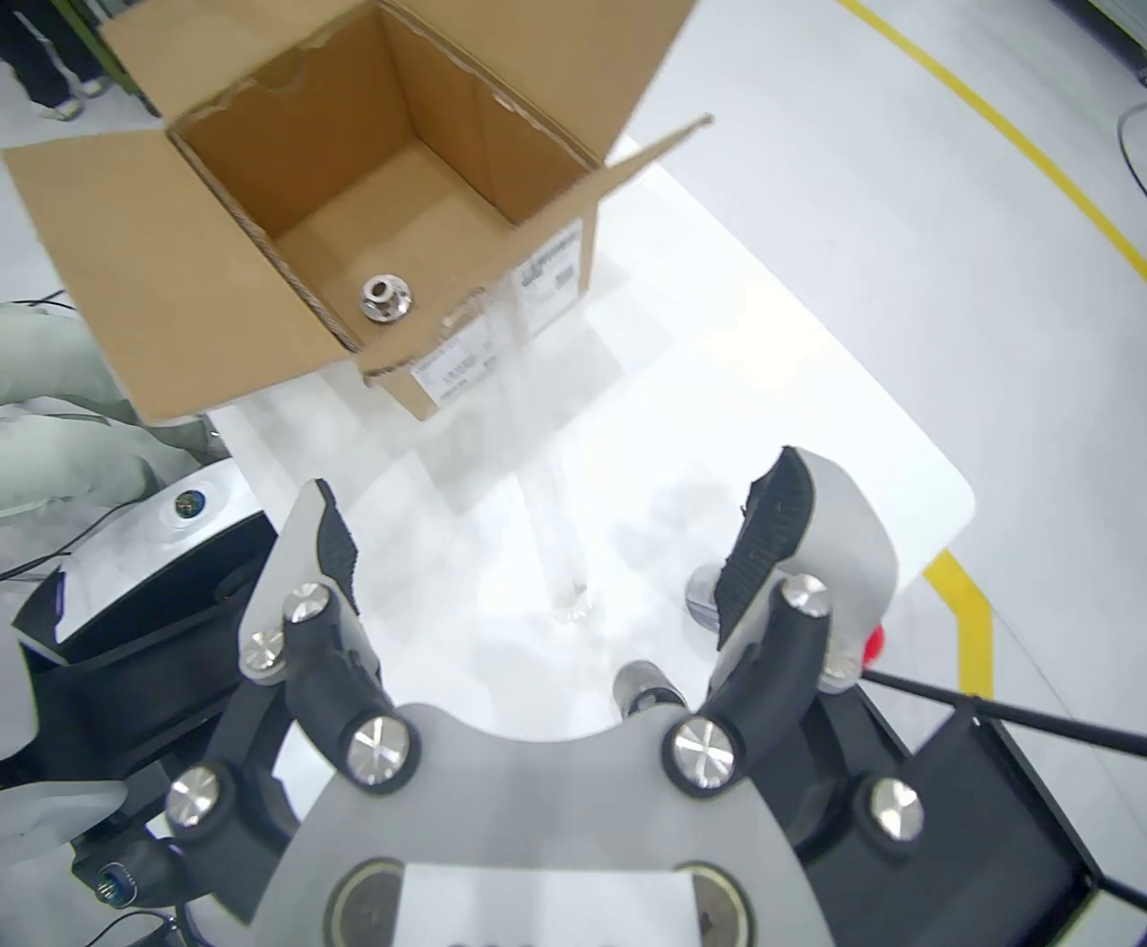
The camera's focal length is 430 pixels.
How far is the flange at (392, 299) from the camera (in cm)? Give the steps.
Physical size ≈ 5.2 cm
Endpoints: (360, 299), (411, 299)
Apparent size = 411 − 360 = 51 px
Depth = focal length × physical size ÷ apparent size = 430 × 5.2 ÷ 51 = 43.8 cm
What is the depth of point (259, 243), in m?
0.315
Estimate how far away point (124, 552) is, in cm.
63.7
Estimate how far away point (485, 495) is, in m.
0.437
